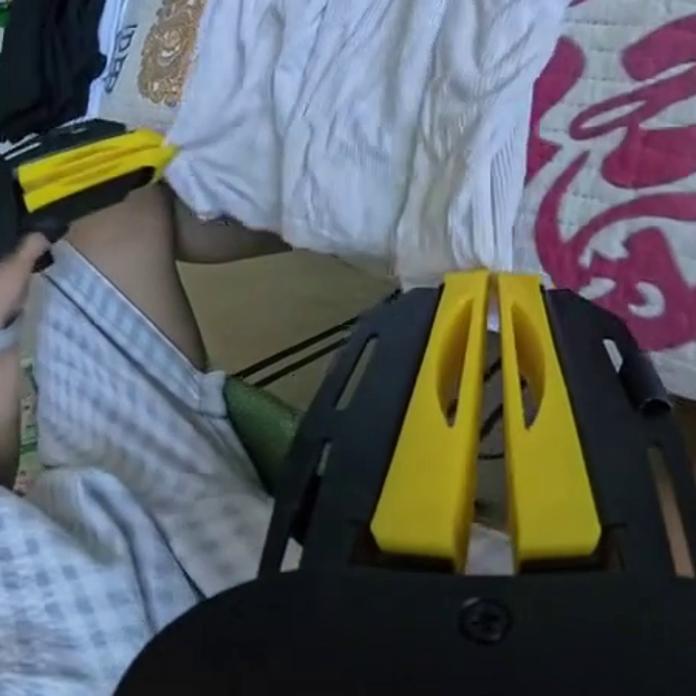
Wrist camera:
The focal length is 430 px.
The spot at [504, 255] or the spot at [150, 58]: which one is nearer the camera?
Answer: spot at [504, 255]
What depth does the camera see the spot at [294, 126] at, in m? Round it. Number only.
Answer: 0.34
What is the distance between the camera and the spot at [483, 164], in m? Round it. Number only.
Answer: 0.25
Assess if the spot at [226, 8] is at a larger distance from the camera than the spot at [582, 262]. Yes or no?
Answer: yes
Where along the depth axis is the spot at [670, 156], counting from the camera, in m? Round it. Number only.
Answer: 0.18
